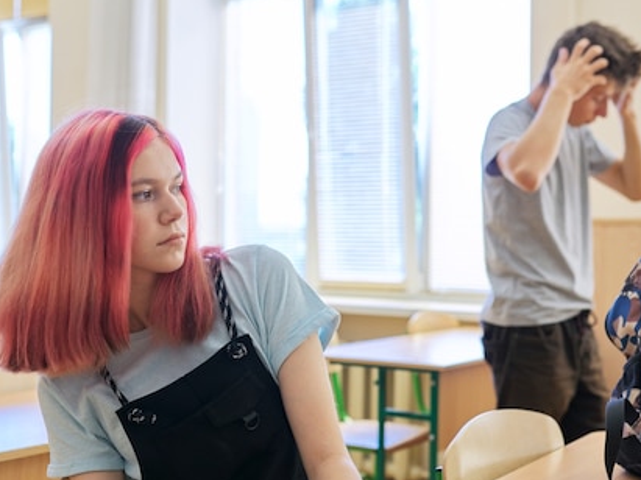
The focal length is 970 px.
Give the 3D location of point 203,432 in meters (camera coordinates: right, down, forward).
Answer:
(-0.16, 0.27, 1.35)

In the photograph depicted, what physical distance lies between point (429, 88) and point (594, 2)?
976 millimetres

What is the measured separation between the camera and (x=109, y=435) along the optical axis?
4.49 ft

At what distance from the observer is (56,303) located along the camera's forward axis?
1315mm

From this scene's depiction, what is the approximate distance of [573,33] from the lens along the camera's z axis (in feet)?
7.68

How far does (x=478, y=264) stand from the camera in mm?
4641

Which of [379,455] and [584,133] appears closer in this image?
[584,133]

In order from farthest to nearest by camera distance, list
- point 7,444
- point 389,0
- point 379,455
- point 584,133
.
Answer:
point 389,0 → point 379,455 → point 584,133 → point 7,444

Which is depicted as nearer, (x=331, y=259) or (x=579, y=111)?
(x=579, y=111)

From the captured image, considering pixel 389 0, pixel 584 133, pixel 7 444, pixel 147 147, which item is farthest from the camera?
pixel 389 0

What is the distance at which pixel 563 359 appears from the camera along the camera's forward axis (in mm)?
2316

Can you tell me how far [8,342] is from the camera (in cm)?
134

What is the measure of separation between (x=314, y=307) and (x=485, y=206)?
1.18 m

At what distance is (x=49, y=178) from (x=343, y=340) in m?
3.71

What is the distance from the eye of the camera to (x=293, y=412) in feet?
4.47

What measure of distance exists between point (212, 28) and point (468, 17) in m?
1.65

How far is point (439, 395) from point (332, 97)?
7.66ft

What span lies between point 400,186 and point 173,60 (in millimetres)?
1506

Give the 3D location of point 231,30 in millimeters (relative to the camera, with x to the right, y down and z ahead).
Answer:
(-511, -1209, 5636)

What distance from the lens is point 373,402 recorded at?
467 centimetres

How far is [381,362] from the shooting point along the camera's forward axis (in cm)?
325

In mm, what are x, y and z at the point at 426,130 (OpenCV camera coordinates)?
(524, -542, 4773)

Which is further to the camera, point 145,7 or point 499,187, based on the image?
point 145,7
